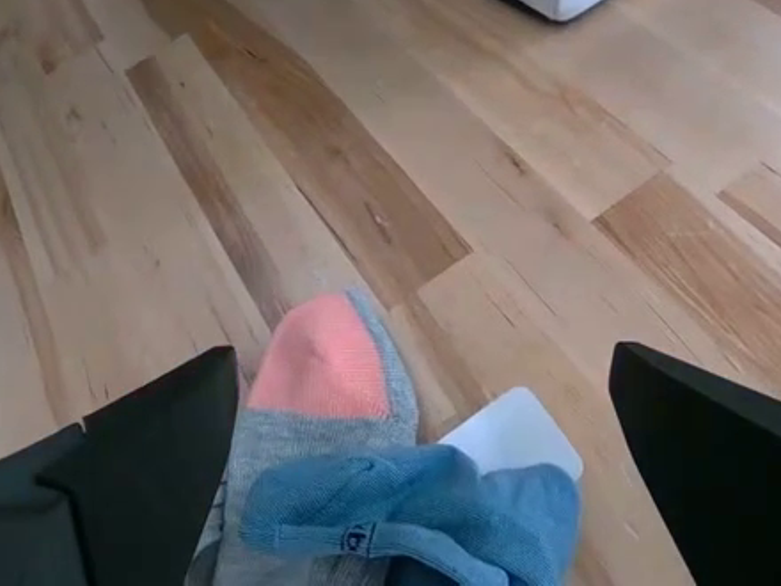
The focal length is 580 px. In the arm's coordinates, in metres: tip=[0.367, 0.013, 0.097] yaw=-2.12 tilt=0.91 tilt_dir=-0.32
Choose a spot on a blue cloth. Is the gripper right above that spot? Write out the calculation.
Blue cloth: at (398, 503)
Spot straight below the gripper: (498, 465)
Offset right in the picture ≈ -0.026 m
Offset up in the picture ≈ -0.016 m
Picture right, in the arm's axes = (cos(yaw), sin(yaw)) = (cos(-2.12), sin(-2.12)) = (-0.522, -0.853)
Picture up, in the arm's axes = (-sin(yaw), cos(yaw)) = (0.853, -0.522)
Move = offset right × picture right + offset up × picture up = -0.026 × (-0.522, -0.853) + (-0.016) × (0.853, -0.522) = (0.000, 0.031) m
Target = tip + move = (0.367, 0.013) + (0.000, 0.031) = (0.367, 0.044) m
Length of the move = √(0.000² + 0.031²) = 0.031 m
Lined up (within 0.02 m)? 0.031 ≥ 0.02, so no
